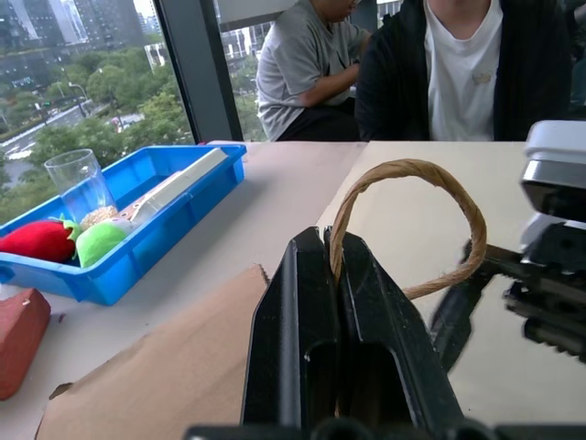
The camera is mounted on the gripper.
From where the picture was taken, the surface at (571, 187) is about 0.135 m away.
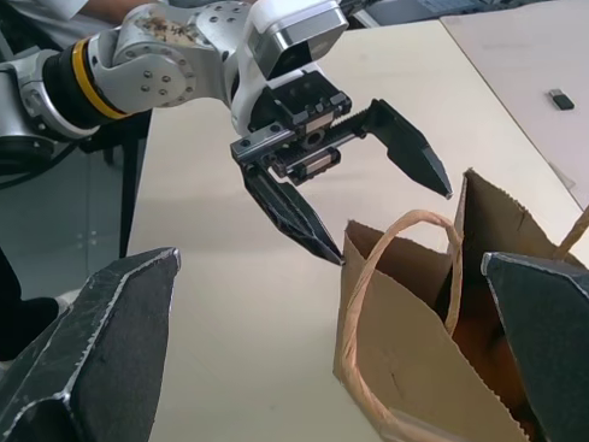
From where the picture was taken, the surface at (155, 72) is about 0.303 m away.
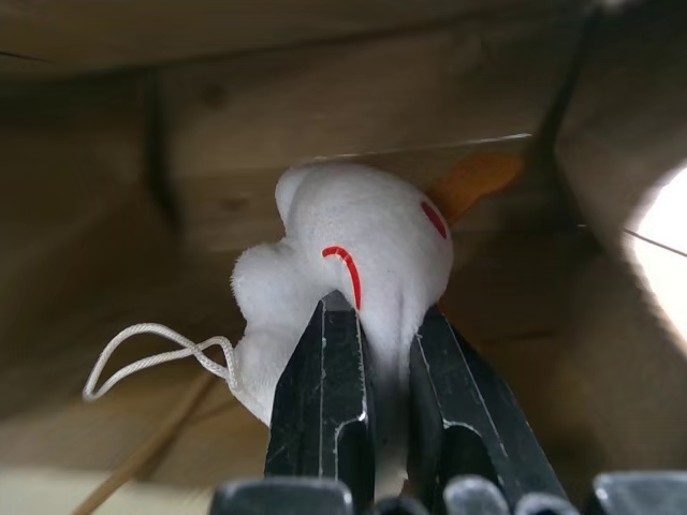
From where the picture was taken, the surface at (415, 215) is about 0.092 m away.
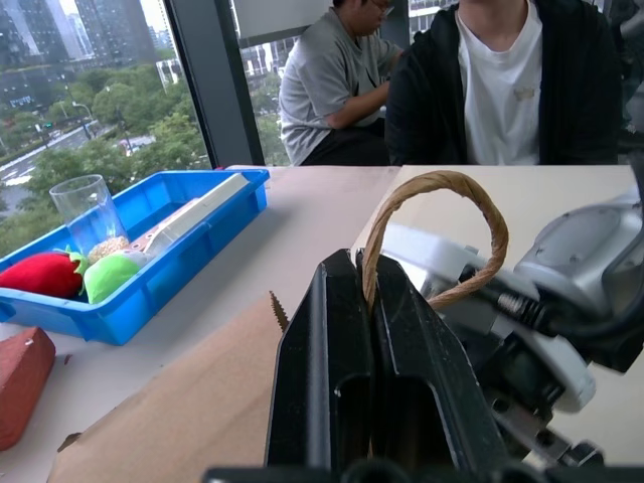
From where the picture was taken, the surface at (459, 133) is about 0.889 m away.
